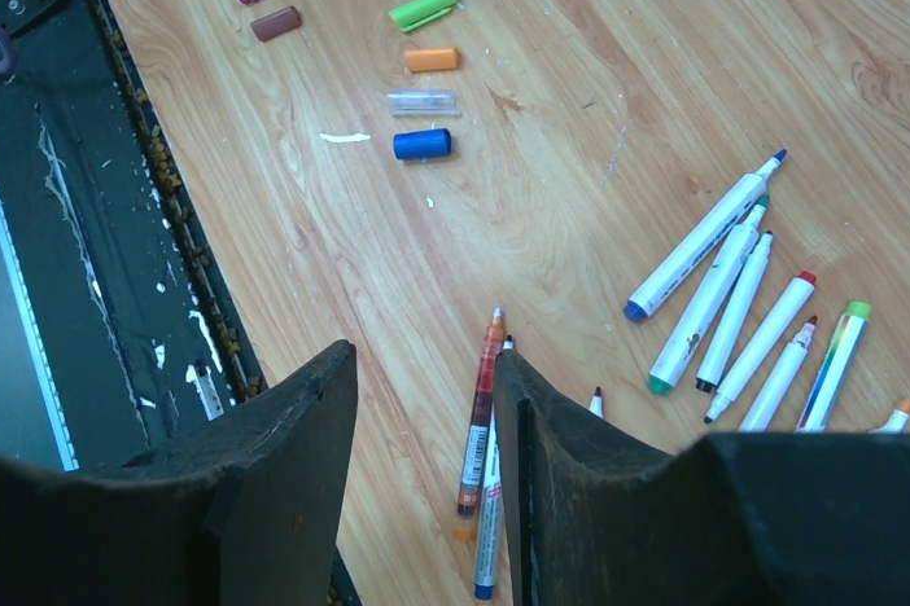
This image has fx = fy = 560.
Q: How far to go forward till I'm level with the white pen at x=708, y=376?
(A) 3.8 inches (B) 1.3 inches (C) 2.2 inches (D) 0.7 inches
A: (C)
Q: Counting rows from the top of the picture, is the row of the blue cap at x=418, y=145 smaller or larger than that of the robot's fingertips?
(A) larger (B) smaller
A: (B)
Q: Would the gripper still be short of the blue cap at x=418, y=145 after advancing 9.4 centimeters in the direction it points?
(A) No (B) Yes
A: (B)
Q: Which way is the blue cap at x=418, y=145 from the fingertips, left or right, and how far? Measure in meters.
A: 0.010 meters left
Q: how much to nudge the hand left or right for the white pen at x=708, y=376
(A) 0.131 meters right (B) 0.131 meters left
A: (A)
